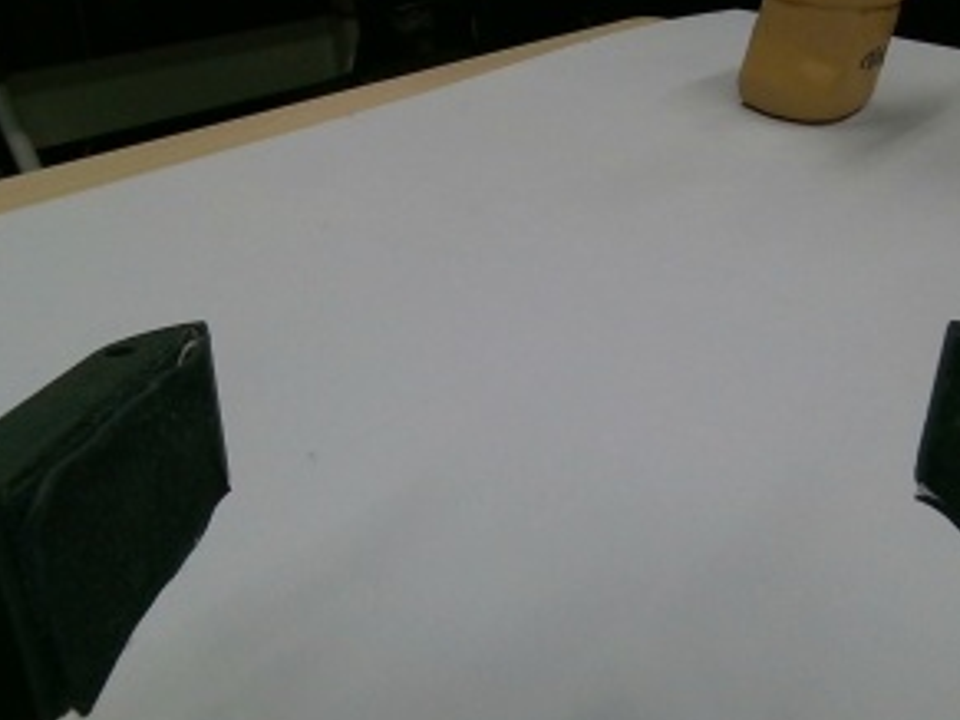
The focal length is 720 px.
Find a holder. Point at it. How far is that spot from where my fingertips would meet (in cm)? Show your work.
Where the fingertips would meet: pixel (582, 394), depth ≈ 11.4 cm
Holder: pixel (823, 34), depth ≈ 36.7 cm
Ahead = object depth - fingertip depth = 36.7 - 11.4 = 25.3 cm
Right of the fingertips ≈ 14.6 cm
Down from the fingertips ≈ -16.9 cm
Distance = √(ahead² + right² + down²) = √(25.3² + 14.6² + (-16.9)²) = 33.7 cm
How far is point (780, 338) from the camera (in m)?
0.24
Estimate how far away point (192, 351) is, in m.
0.08
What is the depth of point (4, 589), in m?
0.06
